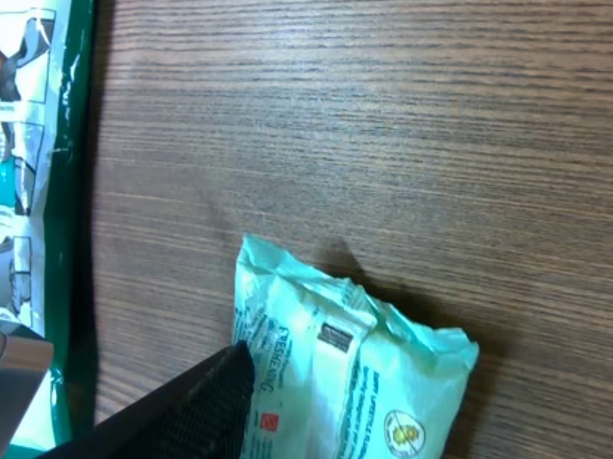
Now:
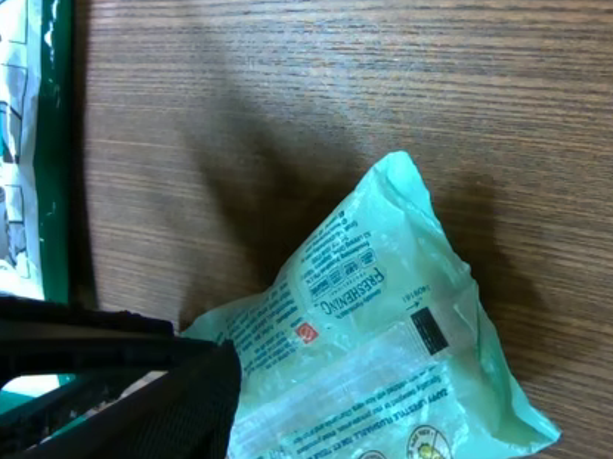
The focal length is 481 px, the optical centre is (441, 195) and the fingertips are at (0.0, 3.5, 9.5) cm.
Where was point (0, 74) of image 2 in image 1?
[17, 130]
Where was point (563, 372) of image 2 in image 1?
[551, 423]
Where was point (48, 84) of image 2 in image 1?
[62, 141]
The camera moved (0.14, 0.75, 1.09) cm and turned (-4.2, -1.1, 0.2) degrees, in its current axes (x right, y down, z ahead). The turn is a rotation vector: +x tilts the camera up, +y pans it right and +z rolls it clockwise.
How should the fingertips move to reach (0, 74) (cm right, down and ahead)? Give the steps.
In image 1: (17, 130)
Lens distortion: small
Corrected for the turn = (17, 130) rotated by (4.2, 1.1, -0.2) degrees = (28, 97)
Parallax in x = 28 - 0 = 28 px
Pixels from centre = 28 - 441 = -413 px
Depth = (focal length * move right - pixels from centre * move ahead) / parallax = (481 * 0.14 - (-413) * 1.09) / 28 = (67.34 - (-450.17)) / 28 = 517.51 / 28 = 18.5 cm
Right of the camera ~ -17.2 cm
Down from the camera ~ -4.7 cm
Offset = (right, down, depth) - fingertips = (-17.2, -4.7, 18.5) - (0.0, 3.5, 9.5) = (-17.2, -8.2, 9.0) cm
Between the fingers? no
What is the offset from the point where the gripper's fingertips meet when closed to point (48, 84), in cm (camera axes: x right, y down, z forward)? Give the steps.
In image 1: (62, 141)
Lens distortion: small
Corrected for the turn = (62, 141) rotated by (4.2, 1.1, -0.2) degrees = (73, 107)
Parallax in x = 73 - 48 = 25 px
Pixels from centre = 73 - 441 = -368 px
Depth = (focal length * move right - pixels from centre * move ahead) / parallax = (481 * 0.14 - (-368) * 1.09) / 25 = (67.34 - (-401.12)) / 25 = 468.46 / 25 = 18.7 cm
Right of the camera ~ -15.5 cm
Down from the camera ~ -4.4 cm
Offset = (right, down, depth) - fingertips = (-15.5, -4.4, 18.7) - (0.0, 3.5, 9.5) = (-15.5, -7.9, 9.2) cm
Between the fingers? no
